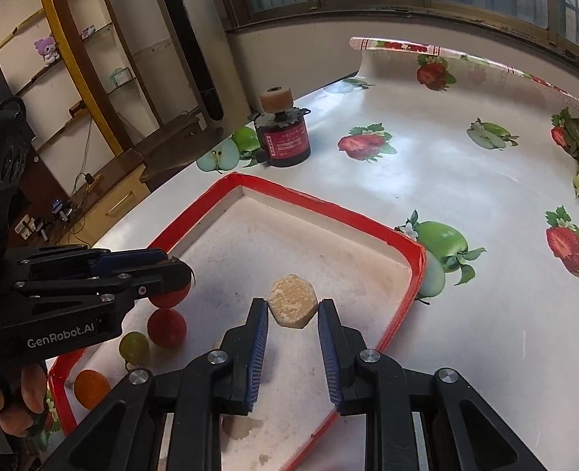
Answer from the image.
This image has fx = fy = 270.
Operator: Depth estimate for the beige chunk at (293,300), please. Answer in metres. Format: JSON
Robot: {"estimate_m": 0.119}
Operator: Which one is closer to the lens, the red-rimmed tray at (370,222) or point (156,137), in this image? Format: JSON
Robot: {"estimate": "red-rimmed tray at (370,222)"}
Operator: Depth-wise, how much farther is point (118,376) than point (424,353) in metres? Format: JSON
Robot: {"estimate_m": 0.026}
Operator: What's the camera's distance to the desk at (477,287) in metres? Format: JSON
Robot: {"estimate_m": 0.162}
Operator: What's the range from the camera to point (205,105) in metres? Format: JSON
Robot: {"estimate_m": 1.655}
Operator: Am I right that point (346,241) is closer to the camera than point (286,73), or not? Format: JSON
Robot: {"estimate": true}
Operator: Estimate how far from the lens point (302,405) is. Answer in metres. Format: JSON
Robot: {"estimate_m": 0.142}
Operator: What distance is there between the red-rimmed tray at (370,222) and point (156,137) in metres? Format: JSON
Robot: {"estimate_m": 1.504}
